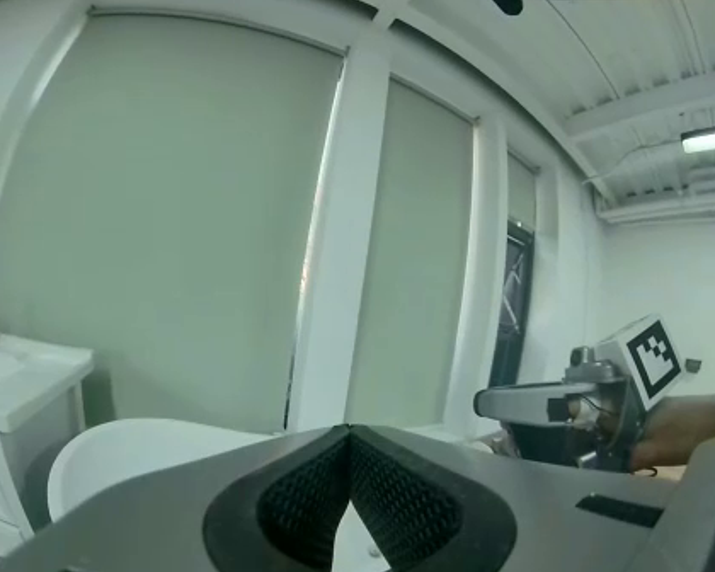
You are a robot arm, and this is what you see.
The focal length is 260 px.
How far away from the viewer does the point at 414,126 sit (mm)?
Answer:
1453 millimeters
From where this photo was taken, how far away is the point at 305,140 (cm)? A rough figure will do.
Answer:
120 centimeters
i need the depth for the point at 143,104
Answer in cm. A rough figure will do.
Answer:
86 centimeters
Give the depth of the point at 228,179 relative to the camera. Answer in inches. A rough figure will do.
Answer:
41 inches
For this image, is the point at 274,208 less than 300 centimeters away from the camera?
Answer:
yes
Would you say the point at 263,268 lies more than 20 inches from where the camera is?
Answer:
yes
